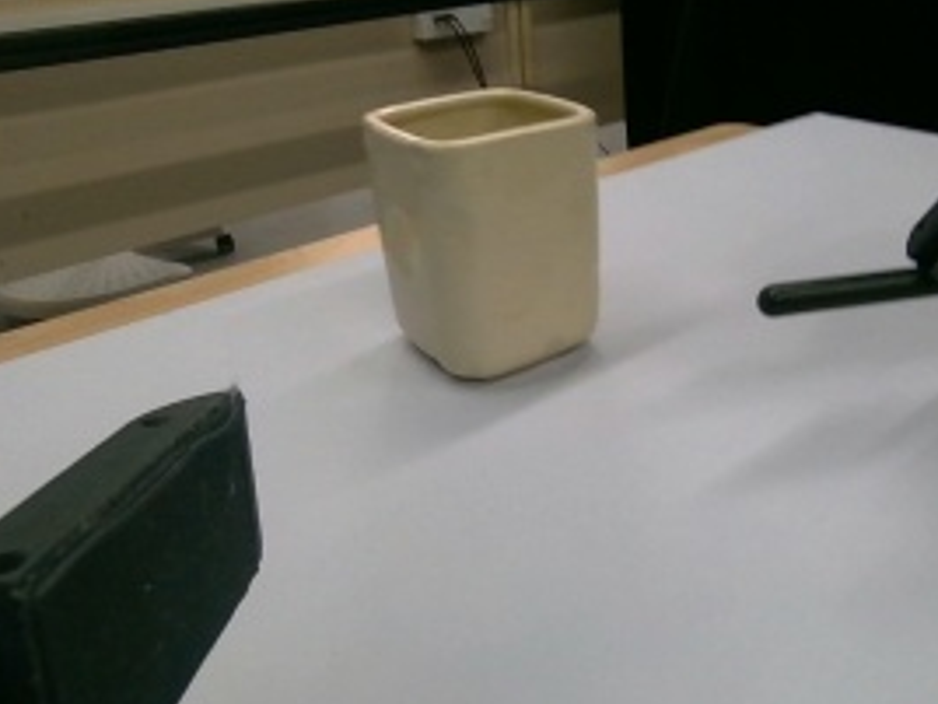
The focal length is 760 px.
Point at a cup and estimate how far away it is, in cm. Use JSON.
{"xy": [481, 155], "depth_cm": 28.5}
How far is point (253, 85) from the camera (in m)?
1.40
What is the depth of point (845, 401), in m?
0.31
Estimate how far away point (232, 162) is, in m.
1.44
